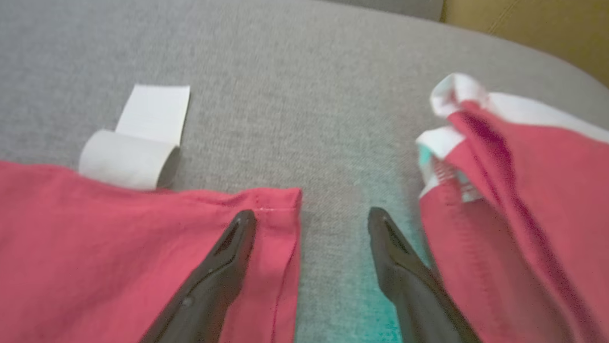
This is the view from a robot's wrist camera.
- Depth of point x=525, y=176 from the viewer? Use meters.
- approx. 0.08 m
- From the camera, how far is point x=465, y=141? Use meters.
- approx. 0.09 m
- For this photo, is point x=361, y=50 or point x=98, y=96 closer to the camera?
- point x=98, y=96
